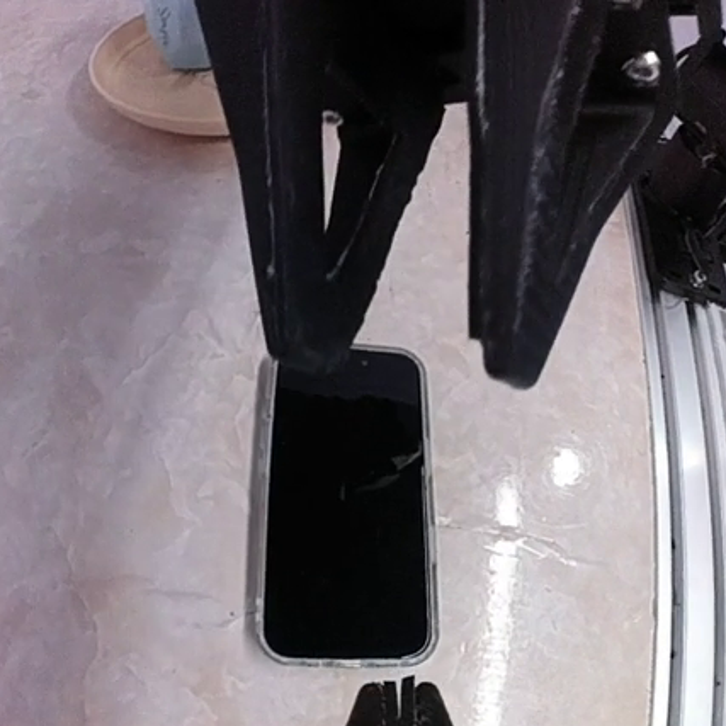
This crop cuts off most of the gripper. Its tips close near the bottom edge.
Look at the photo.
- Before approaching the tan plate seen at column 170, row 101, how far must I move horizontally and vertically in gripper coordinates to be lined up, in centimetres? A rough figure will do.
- left: 15 centimetres / up: 12 centimetres
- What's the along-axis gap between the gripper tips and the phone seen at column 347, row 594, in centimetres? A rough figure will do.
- 12 centimetres
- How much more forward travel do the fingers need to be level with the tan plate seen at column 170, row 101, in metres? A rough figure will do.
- 0.37 metres
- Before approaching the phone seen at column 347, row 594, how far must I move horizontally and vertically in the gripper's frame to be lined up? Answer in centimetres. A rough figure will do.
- left: 2 centimetres / down: 9 centimetres
